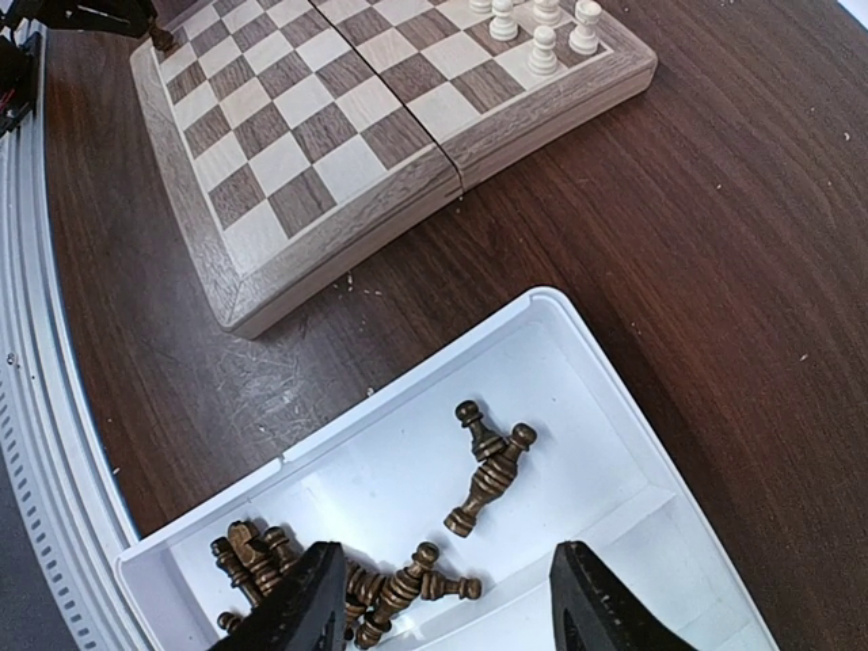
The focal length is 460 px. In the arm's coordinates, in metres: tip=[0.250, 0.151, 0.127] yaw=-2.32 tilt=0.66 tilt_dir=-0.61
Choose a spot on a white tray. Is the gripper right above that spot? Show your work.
White tray: pixel (375, 482)
Going straight down, the gripper lands at: (473, 502)
Offset right in the image ≈ -0.048 m
Offset up in the image ≈ 0.007 m
Image right, in the arm's axes = (cos(yaw), sin(yaw)) = (cos(-2.32), sin(-2.32)) = (-0.681, -0.732)
Image up, in the arm's axes = (-sin(yaw), cos(yaw)) = (0.732, -0.681)
Move = offset right × image right + offset up × image up = -0.048 × (-0.681, -0.732) + 0.007 × (0.732, -0.681) = (0.038, 0.030) m
New position = tip + move = (0.250, 0.151) + (0.038, 0.030) = (0.288, 0.181) m
Length of the move = √(0.038² + 0.030²) = 0.048 m
Lined up (within 0.02 m)? 0.048 ≥ 0.02, so no
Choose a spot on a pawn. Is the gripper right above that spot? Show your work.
Pawn: pixel (544, 61)
Going straight down, the gripper lands at: (473, 502)
Offset right in the image ≈ 0.047 m
Offset up in the image ≈ 0.216 m
Image right, in the arm's axes = (cos(yaw), sin(yaw)) = (cos(-2.32), sin(-2.32)) = (-0.681, -0.732)
Image up, in the arm's axes = (-sin(yaw), cos(yaw)) = (0.732, -0.681)
Move = offset right × image right + offset up × image up = 0.047 × (-0.681, -0.732) + 0.216 × (0.732, -0.681) = (0.126, -0.181) m
New position = tip + move = (0.250, 0.151) + (0.126, -0.181) = (0.376, -0.030) m
Length of the move = √(0.126² + (-0.181)²) = 0.221 m
Lined up (within 0.02 m)? 0.221 ≥ 0.02, so no
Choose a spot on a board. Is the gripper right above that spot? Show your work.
Board: pixel (318, 125)
Going straight down, the gripper lands at: (473, 502)
Offset right in the image ≈ -0.078 m
Offset up in the image ≈ 0.192 m
Image right, in the arm's axes = (cos(yaw), sin(yaw)) = (cos(-2.32), sin(-2.32)) = (-0.681, -0.732)
Image up, in the arm's axes = (-sin(yaw), cos(yaw)) = (0.732, -0.681)
Move = offset right × image right + offset up × image up = -0.078 × (-0.681, -0.732) + 0.192 × (0.732, -0.681) = (0.194, -0.074) m
New position = tip + move = (0.250, 0.151) + (0.194, -0.074) = (0.444, 0.077) m
Length of the move = √(0.194² + (-0.074)²) = 0.208 m
Lined up (within 0.02 m)? 0.208 ≥ 0.02, so no
